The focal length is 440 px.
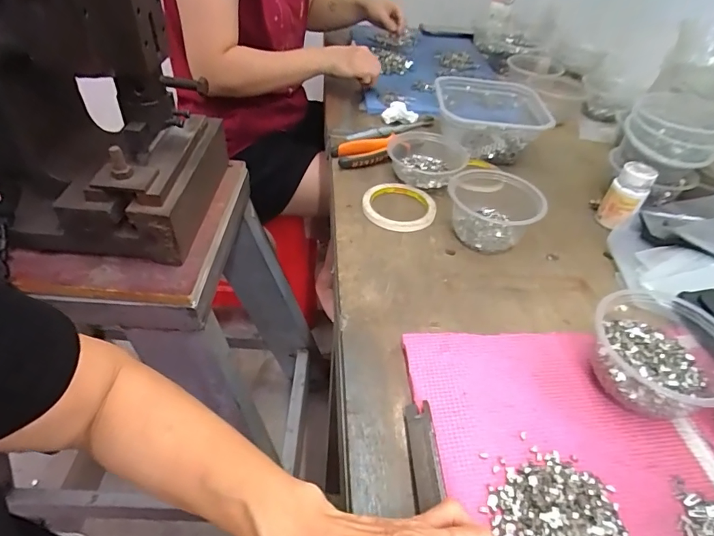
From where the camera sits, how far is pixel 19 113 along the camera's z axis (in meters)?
0.46

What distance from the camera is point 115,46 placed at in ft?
1.43

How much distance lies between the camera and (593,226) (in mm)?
590

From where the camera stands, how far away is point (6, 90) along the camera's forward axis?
44.7cm

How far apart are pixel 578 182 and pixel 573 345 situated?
1.186 ft

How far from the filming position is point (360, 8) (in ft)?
3.04

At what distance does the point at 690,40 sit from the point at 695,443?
0.61 m

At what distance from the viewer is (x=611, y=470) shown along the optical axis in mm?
342

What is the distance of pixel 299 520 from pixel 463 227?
15.04 inches

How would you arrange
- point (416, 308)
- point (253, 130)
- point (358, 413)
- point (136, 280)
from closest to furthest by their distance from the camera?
1. point (358, 413)
2. point (416, 308)
3. point (136, 280)
4. point (253, 130)

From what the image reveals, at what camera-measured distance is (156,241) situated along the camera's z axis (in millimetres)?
506

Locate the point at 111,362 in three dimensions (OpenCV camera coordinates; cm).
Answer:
(-18.6, 7.1, 33.5)

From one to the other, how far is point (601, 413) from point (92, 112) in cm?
69.0

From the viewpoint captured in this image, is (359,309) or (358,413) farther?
(359,309)

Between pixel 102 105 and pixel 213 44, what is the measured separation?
0.806 ft

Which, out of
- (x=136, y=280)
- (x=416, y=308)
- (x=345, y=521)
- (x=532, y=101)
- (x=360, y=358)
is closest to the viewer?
(x=345, y=521)

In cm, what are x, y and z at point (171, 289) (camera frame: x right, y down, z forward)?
(-21.1, 2.4, 50.3)

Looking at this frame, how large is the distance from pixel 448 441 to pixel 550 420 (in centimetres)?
9.1

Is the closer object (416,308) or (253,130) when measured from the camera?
(416,308)

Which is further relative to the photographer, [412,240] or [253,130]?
[253,130]

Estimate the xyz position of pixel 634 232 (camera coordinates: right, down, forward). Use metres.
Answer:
(0.367, -0.047, 0.574)

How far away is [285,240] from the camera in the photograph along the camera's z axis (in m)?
1.10

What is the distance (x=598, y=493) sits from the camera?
0.32 m
